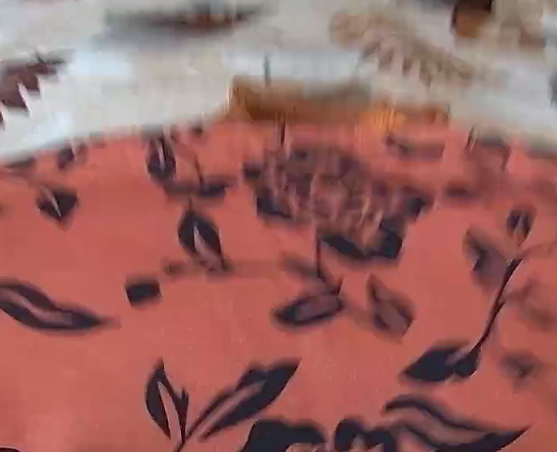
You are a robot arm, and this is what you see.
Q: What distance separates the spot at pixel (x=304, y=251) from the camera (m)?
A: 0.169 m
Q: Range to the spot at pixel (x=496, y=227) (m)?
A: 0.194 m
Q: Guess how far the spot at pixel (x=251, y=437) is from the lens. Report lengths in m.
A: 0.116 m
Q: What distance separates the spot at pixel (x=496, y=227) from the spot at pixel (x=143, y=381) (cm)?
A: 15.9 cm
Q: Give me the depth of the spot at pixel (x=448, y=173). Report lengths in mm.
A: 220 mm
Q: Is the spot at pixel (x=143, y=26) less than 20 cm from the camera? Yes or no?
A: no
